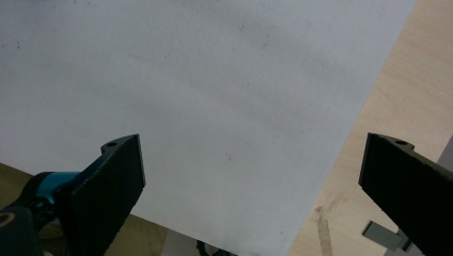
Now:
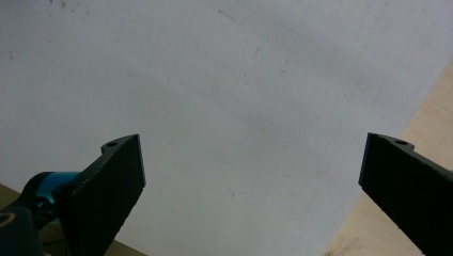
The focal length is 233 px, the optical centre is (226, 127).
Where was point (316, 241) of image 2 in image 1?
[306, 195]
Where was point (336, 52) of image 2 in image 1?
[309, 25]
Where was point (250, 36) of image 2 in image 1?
[235, 16]
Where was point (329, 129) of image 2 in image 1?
[309, 93]
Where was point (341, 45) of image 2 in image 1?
[313, 19]
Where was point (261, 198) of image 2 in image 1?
[255, 160]
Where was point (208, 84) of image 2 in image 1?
[201, 60]
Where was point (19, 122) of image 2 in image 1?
[29, 106]
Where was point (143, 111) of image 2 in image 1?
[144, 88]
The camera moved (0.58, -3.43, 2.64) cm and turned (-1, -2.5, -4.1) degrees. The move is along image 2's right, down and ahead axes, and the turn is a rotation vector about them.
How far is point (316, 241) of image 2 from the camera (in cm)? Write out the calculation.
In image 1: (306, 195)
Lens distortion: small
Corrected for the turn = (306, 195) rotated by (1, 2.5, 4.1) degrees = (312, 198)
Parallax in y = 198 - 241 = -43 px
Pixels from centre = 198 - 127 = 71 px
Depth = (focal length × move down - pixels from centre × move ahead) / parallax = (233 × (-3.43) - 71 × 2.64) / (-43) = (-799.19 - 187.44) / (-43) = -986.63 / (-43) = 22.9 cm
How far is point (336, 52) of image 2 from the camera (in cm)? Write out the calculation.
In image 1: (309, 25)
Lens distortion: small
Corrected for the turn = (309, 25) rotated by (1, 2.5, 4.1) degrees = (329, 25)
Parallax in y = 25 - 52 = -27 px
Pixels from centre = 25 - 127 = -102 px
Depth = (focal length × move down - pixels from centre × move ahead) / parallax = (233 × (-3.43) - (-102) × 2.64) / (-27) = (-799.19 - (-269.28)) / (-27) = -529.91 / (-27) = 19.6 cm
